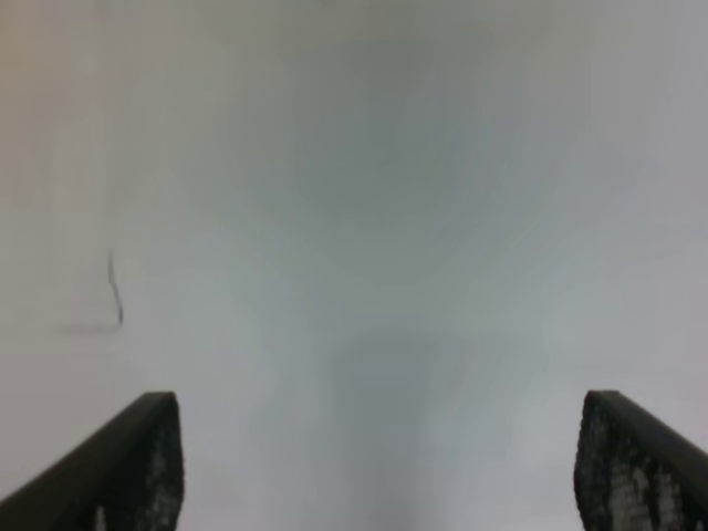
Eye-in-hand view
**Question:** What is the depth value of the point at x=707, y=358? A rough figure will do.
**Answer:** The camera is 31 cm from the point at x=707, y=358.

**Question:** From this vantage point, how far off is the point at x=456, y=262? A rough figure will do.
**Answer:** It's 31 cm away.

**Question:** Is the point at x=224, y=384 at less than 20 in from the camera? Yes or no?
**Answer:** Yes.

